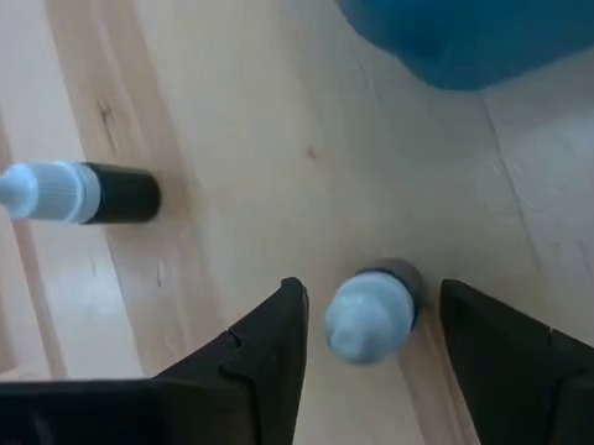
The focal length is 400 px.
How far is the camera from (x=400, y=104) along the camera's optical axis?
11.2 cm

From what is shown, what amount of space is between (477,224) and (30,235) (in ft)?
0.55

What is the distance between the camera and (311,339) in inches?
4.90

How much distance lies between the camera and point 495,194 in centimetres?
10.3

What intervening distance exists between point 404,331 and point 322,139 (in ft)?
0.21

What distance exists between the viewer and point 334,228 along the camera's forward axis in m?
0.12

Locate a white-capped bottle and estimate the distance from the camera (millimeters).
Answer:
(365, 314), 80 millimeters

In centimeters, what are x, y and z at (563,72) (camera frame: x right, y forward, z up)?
(6.8, 9.6, 3.9)

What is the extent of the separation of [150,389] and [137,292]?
12.1 cm

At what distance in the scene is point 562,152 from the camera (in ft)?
0.32

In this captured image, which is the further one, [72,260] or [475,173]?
[72,260]

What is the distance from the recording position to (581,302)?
0.314ft

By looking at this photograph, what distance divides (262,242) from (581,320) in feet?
0.30

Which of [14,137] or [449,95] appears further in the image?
[14,137]

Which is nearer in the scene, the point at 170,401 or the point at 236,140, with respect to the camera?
the point at 170,401

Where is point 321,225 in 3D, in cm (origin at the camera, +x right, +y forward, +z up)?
(0.8, 12.2, -0.1)

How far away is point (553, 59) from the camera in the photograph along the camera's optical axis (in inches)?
3.78

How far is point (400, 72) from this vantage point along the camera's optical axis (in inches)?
4.42
